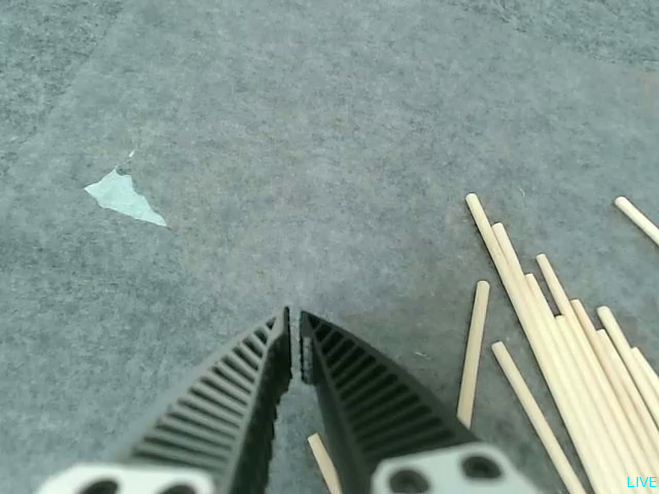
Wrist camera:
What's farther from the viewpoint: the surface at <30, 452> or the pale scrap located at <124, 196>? The pale scrap located at <124, 196>.
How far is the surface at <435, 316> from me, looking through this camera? 0.182 m.
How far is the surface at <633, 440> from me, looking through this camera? 0.177 m.
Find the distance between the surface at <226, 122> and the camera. 0.189 m.
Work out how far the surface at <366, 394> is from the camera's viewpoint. 0.094 m.
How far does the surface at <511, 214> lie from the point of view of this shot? 0.200 m.
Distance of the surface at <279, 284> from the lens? 0.174 m.
